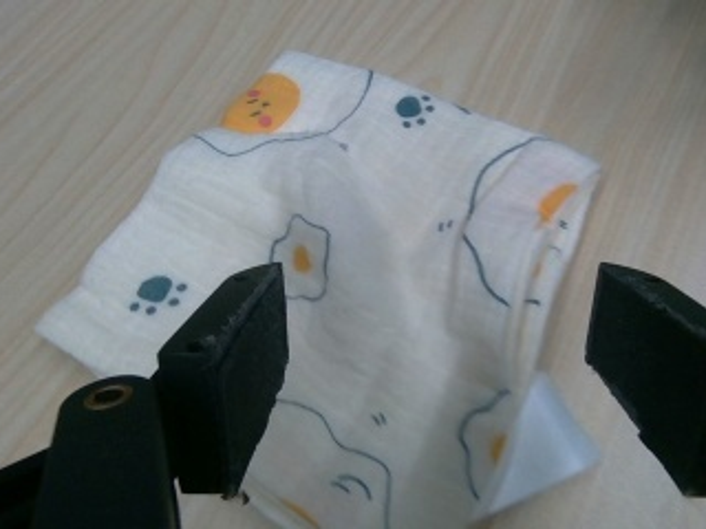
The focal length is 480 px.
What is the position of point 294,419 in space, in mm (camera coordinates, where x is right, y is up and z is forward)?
(-16, -44, 136)

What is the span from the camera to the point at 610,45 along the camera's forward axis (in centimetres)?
19.9

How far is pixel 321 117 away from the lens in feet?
0.62

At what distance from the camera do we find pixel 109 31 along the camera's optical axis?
0.25m

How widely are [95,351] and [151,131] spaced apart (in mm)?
102

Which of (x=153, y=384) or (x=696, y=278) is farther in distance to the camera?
(x=696, y=278)

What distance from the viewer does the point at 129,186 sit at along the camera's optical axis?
8.02 inches

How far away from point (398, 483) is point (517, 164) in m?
0.11

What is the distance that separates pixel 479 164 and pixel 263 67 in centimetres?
11.7

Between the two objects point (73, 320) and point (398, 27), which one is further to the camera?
point (398, 27)

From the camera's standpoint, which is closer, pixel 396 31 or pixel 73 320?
pixel 73 320

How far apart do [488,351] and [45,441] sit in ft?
0.47

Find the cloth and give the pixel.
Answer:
(393, 274)

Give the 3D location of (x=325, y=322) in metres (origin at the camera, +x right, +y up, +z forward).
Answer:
(-0.008, -0.018, 0.146)

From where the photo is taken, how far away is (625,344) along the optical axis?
85 mm

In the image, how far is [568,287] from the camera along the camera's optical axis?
15.7cm

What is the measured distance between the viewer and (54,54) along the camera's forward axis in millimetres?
246

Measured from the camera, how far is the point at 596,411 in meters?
0.14
